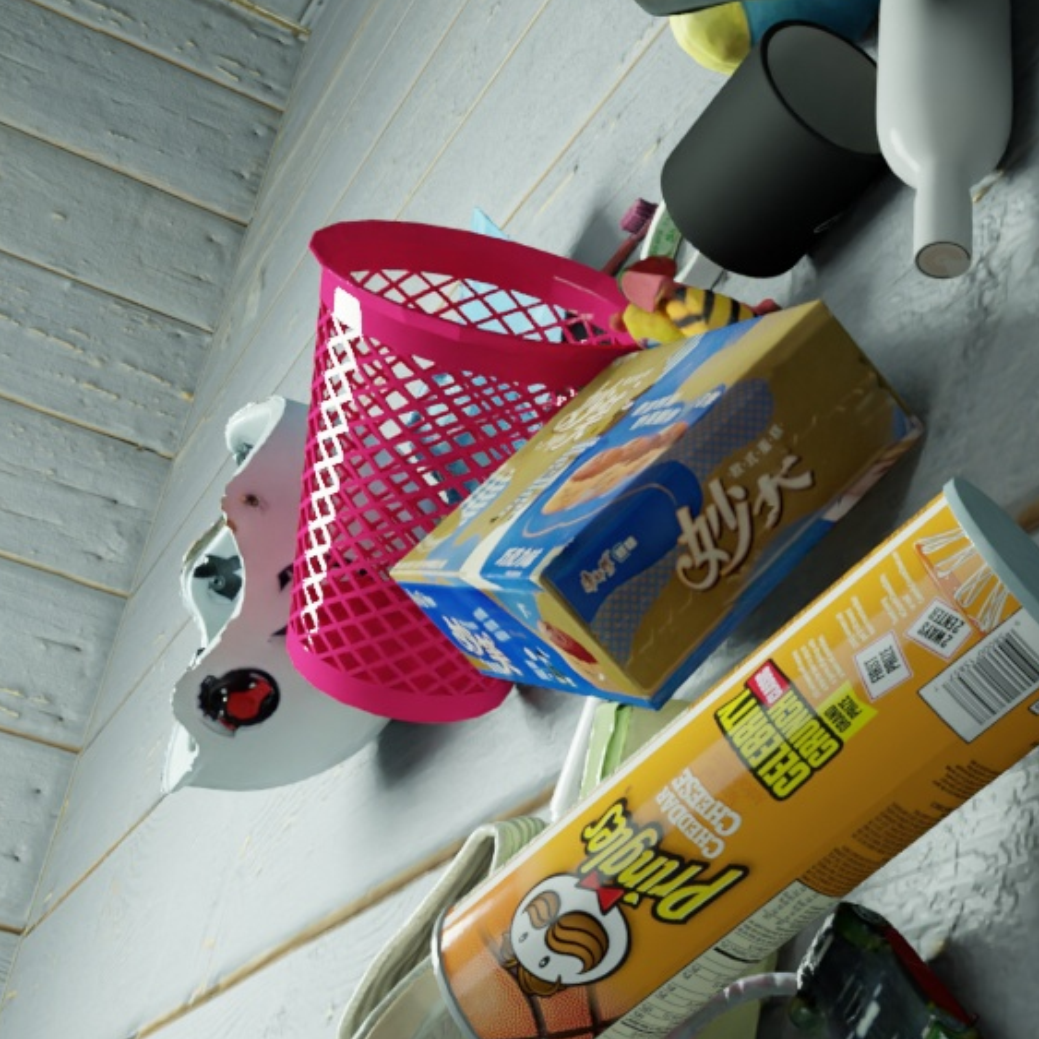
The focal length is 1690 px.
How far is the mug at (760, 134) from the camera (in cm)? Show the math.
Edge pixels: (864, 50), (702, 255)
Physical size: about 11.9 cm
Size in the image = sqrt((864 - 702)^2 + (255 - 50)^2) = 261 px
Depth = focal length * physical size / size in the image = 1690 * 11.9 / 261 = 77.1 cm
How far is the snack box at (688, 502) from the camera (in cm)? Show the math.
Edge pixels: (486, 673), (849, 333)
Physical size: about 20.5 cm
Size in the image = sqrt((849 - 486)^2 + (673 - 333)^2) = 497 px
Depth = focal length * physical size / size in the image = 1690 * 20.5 / 497 = 69.7 cm
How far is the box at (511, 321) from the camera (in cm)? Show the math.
Edge pixels: (432, 226), (500, 465)
Physical size: about 15.7 cm
Size in the image = sqrt((500 - 432)^2 + (465 - 226)^2) = 248 px
Depth = focal length * physical size / size in the image = 1690 * 15.7 / 248 = 107.0 cm
